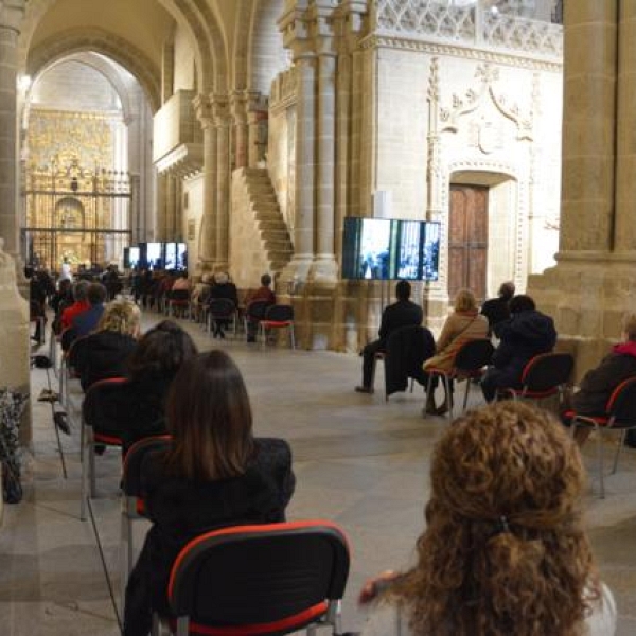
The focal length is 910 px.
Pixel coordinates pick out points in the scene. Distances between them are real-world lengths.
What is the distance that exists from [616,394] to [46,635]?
349cm

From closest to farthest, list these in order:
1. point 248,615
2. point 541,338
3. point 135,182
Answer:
1. point 248,615
2. point 541,338
3. point 135,182

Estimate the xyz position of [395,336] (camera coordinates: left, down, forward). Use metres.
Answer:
(-0.74, 0.18, 8.58)

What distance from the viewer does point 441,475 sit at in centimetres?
140

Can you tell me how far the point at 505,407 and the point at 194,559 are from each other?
3.40 feet

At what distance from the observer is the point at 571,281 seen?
773cm

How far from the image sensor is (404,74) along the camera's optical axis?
13.5 m

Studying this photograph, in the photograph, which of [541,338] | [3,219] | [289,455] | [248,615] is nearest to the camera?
[248,615]

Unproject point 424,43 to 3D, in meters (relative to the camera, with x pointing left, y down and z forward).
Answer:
(-1.59, -4.10, 13.59)

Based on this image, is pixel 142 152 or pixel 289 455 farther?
pixel 142 152

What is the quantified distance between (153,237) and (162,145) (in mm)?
6507

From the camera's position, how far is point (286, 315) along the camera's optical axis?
44.0 feet

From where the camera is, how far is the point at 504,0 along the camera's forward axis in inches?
763

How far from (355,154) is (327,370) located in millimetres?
4126

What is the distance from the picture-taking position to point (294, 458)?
6.27m

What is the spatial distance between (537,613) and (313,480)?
439 cm

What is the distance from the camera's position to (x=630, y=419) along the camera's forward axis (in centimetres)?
542

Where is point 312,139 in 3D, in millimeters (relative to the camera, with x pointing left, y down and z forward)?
(91, -2792, 14188)

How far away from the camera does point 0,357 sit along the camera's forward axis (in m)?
5.98

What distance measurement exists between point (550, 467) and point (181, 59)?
25.3 meters

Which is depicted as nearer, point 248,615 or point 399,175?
point 248,615

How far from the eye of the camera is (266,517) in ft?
8.55
